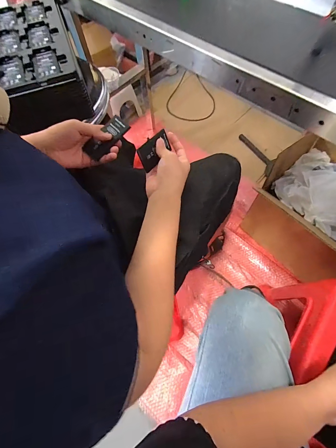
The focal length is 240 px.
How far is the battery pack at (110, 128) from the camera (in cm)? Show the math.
Opposite edges: (88, 156), (123, 121)
Actual size ≈ 8.6 cm
Size in the image = √((123 − 88)² + (156 − 121)²) = 49 px
Depth = focal length × actual size ÷ size in the image = 240 × 8.6 ÷ 49 = 42.1 cm
